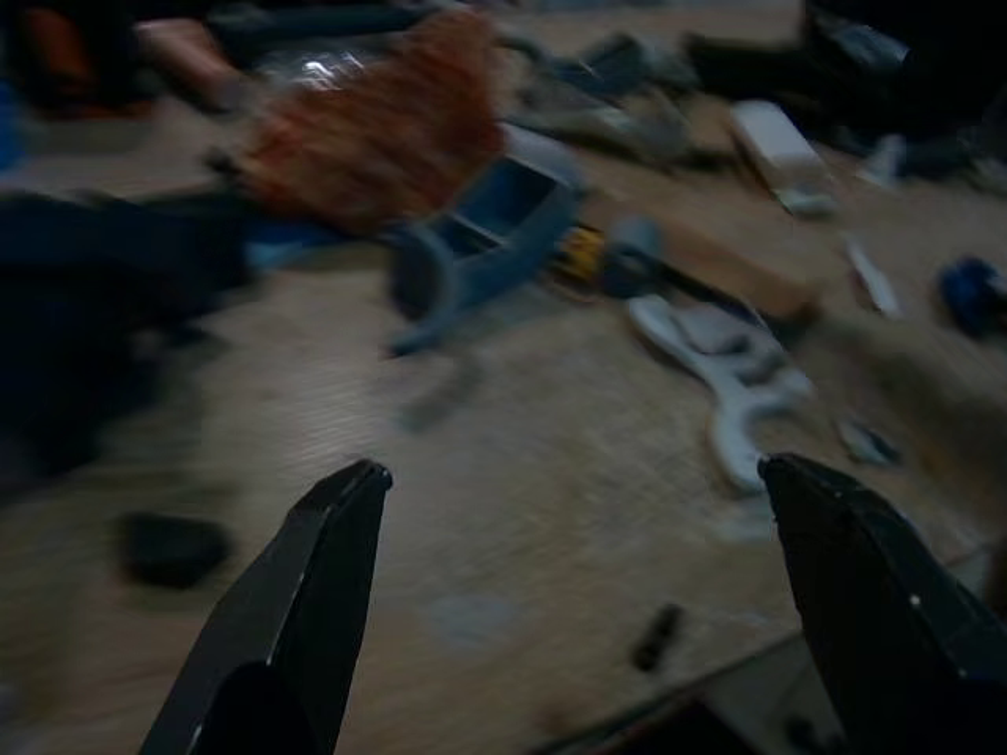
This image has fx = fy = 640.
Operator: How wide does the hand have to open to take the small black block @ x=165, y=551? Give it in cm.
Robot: ~1.9 centimetres
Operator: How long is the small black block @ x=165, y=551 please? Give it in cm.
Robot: ~3.0 centimetres
